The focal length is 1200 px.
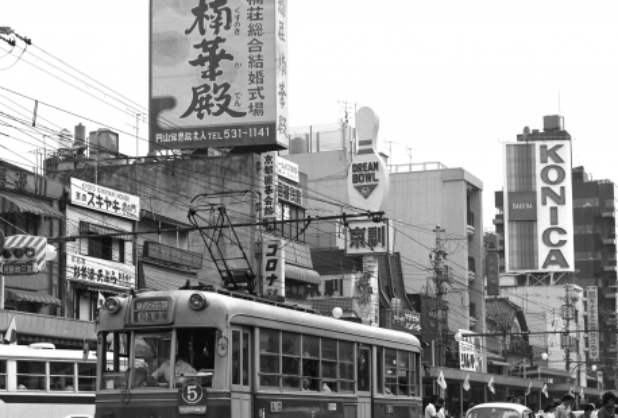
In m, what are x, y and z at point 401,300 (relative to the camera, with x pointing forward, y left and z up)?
(73.92, -5.71, -5.62)

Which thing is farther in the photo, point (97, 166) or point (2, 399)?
point (97, 166)

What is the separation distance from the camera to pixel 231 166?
60980 millimetres

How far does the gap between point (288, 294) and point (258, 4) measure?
15.0 metres

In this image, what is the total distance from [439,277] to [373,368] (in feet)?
168

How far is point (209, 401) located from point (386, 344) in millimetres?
7342

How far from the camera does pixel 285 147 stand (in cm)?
5898

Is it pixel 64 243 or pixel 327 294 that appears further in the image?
pixel 327 294

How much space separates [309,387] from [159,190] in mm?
42186

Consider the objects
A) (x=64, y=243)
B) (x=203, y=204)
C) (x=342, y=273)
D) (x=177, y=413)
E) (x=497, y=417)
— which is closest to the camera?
(x=177, y=413)

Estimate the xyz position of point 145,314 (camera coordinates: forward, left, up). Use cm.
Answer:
(1868, 257, -166)

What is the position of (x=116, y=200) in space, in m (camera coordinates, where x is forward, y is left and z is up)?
(48.91, 7.87, 0.36)

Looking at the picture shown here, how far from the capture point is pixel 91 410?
28.4 meters

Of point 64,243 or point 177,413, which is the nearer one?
point 177,413

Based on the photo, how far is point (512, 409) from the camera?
23.5m

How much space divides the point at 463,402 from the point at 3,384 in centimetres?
4839

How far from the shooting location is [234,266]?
203 feet

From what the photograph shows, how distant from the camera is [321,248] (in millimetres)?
75733

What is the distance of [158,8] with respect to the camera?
61603 mm

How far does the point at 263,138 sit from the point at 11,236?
2051 cm

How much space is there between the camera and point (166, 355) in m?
18.6

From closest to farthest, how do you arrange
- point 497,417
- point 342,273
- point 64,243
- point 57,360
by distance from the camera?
point 497,417, point 57,360, point 64,243, point 342,273

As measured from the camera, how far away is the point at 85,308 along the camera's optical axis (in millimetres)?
46896
